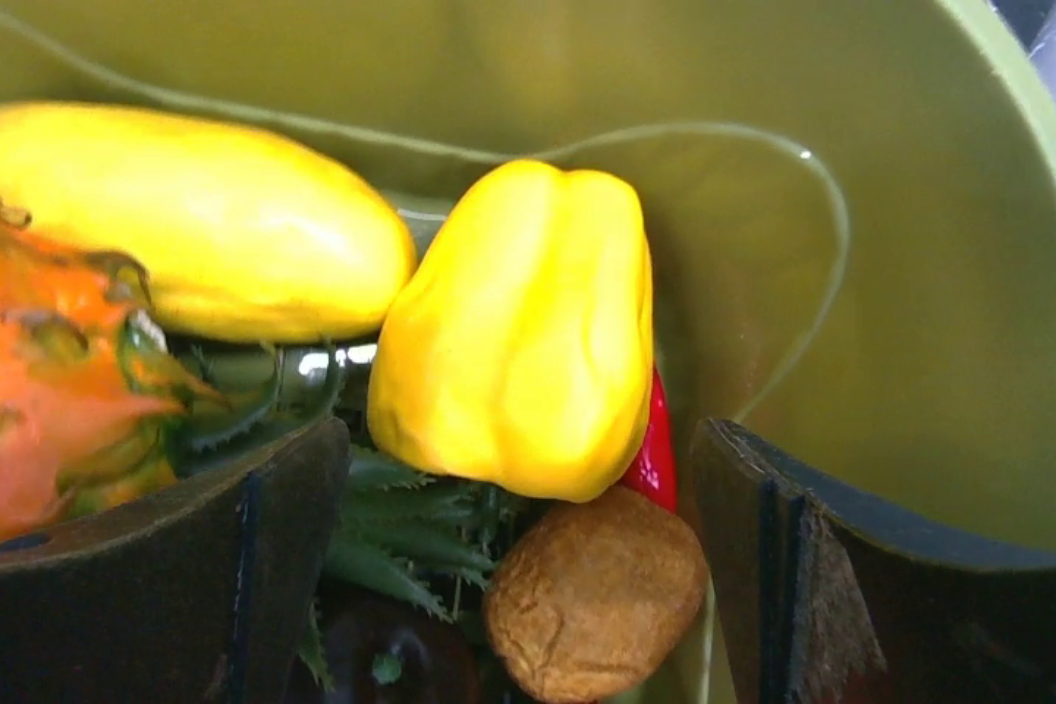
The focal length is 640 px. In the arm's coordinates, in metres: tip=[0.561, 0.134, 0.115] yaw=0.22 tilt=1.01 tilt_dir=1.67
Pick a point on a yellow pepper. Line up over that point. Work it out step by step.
Yellow pepper: at (512, 367)
Spot straight below the gripper: (518, 431)
Error right in the picture ≈ -0.003 m
Error up in the picture ≈ 0.014 m
Picture right, in the arm's axes = (cos(yaw), sin(yaw)) = (cos(0.22), sin(0.22)) = (0.976, 0.218)
Picture up, in the arm's axes = (-sin(yaw), cos(yaw)) = (-0.218, 0.976)
Move = error right · picture right + error up · picture up = -0.003 · (0.976, 0.218) + 0.014 · (-0.218, 0.976) = (-0.006, 0.013) m
Goal = tip + move = (0.561, 0.134) + (-0.006, 0.013) = (0.555, 0.147) m
Distance to move = √((-0.006)² + 0.013²) = 0.014 m
Already lined up (within 0.02 m)? 0.014 < 0.02, so yes
